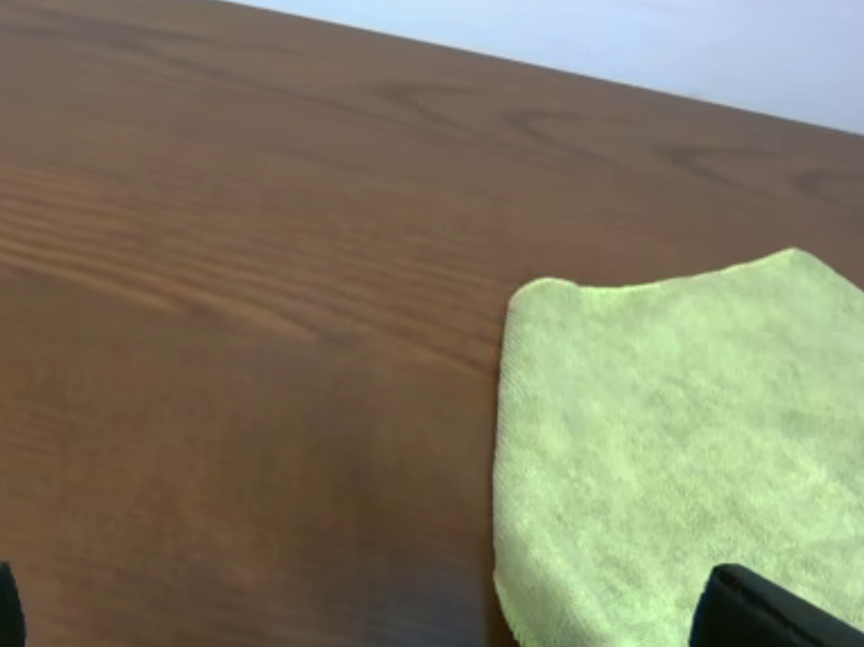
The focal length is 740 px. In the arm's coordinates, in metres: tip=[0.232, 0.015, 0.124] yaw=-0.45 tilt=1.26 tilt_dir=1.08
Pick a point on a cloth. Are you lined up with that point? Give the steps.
Cloth: pixel (740, 424)
Where the gripper would land if lowered vertically: below the image
Gap right in the image ≈ 0.195 m
Gap up in the image ≈ 0.165 m
Image right, in the arm's axes = (cos(yaw), sin(yaw)) = (cos(-0.45), sin(-0.45)) = (0.900, -0.435)
Image up, in the arm's axes = (-sin(yaw), cos(yaw)) = (0.435, 0.900)
Move = gap right × image right + gap up × image up = 0.195 × (0.900, -0.435) + 0.165 × (0.435, 0.900) = (0.247, 0.064) m
Goal = tip + move = (0.232, 0.015) + (0.247, 0.064) = (0.479, 0.079) m
Distance to move = √(0.247² + 0.064²) = 0.255 m
Lined up (within 0.02 m)? 0.255 ≥ 0.02, so no
